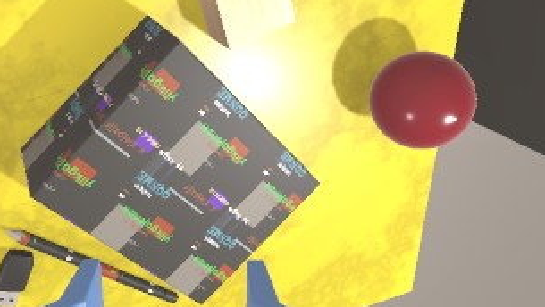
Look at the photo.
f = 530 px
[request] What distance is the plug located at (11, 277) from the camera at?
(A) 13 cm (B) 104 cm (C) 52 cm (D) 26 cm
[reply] D
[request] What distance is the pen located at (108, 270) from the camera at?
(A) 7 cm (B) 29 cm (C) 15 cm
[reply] B
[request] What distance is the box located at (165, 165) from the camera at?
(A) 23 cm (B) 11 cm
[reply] A
